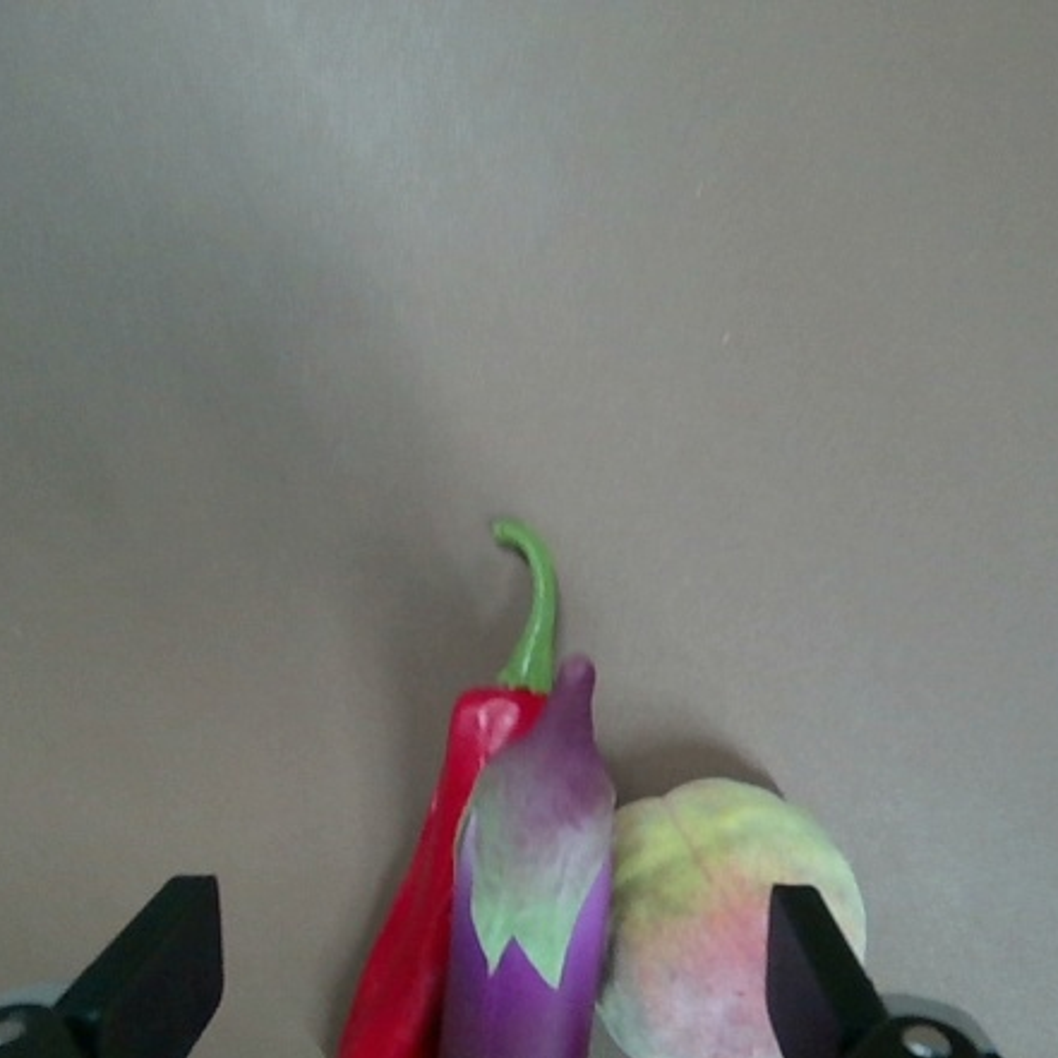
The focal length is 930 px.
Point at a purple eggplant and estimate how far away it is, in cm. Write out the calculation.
Location: (533, 850)
Edge pixels: (453, 898), (608, 914)
Apparent size = sqrt((608 - 453)^2 + (914 - 898)^2) = 156 px
True size: about 3.4 cm
Distance from the camera = focal length * true size / apparent size = 930 * 3.4 / 156 = 20.3 cm
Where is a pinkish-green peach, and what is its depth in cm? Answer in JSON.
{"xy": [704, 850], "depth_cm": 22.1}
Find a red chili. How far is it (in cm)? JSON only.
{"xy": [389, 1042], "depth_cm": 24.8}
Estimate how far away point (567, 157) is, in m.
0.270
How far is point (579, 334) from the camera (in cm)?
27.2
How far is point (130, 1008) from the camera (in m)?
0.119
